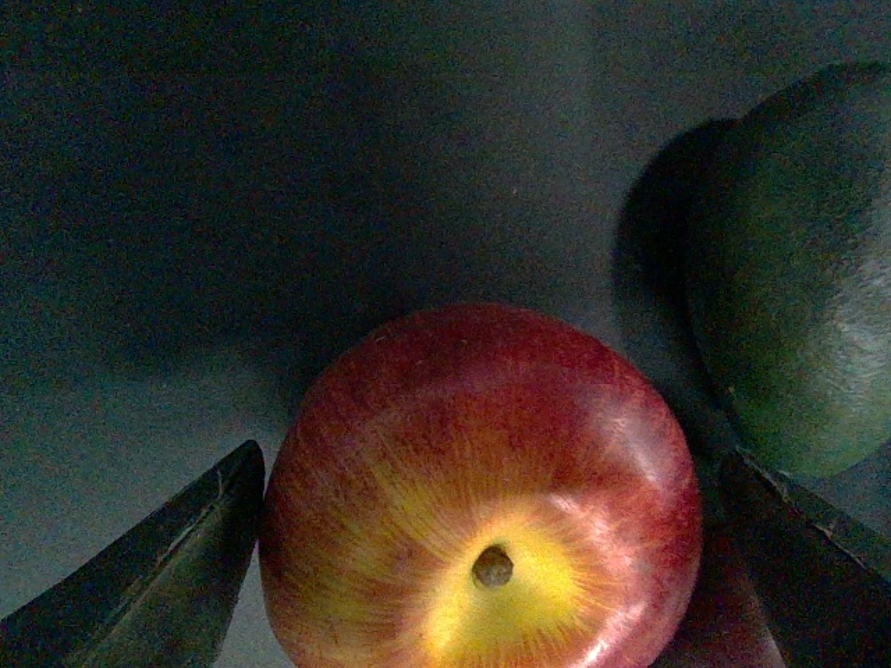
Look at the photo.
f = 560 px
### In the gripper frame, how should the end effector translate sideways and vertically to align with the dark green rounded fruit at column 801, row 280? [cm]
Right 6.2cm and up 2.6cm

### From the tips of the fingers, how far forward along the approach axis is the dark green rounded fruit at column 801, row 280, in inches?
Approximately 1.0in

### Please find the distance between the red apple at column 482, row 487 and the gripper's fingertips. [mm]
Approximately 30mm

